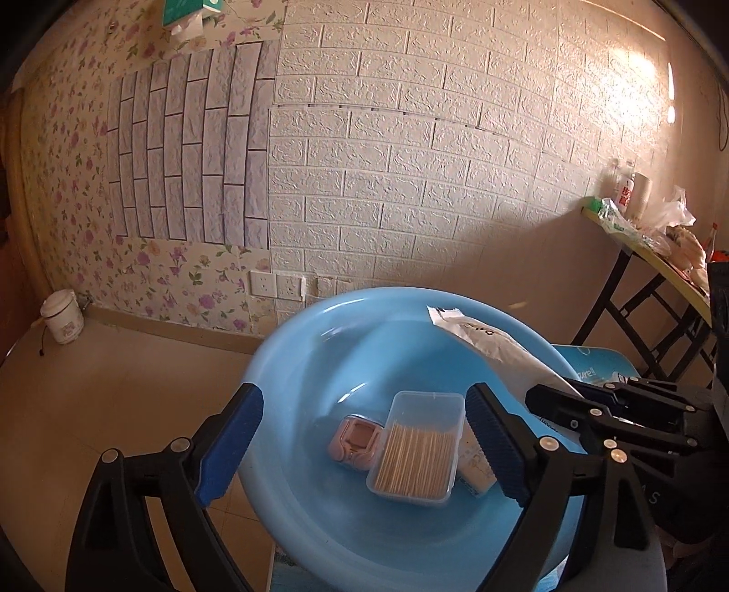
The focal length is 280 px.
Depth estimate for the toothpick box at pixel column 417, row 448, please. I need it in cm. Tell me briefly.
The camera is 18.6 cm from the toothpick box at pixel column 417, row 448.

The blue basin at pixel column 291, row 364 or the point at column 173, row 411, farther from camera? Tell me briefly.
The point at column 173, row 411 lies farther out.

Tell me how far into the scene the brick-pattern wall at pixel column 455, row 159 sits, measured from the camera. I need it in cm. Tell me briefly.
Somewhere near 58.3 cm.

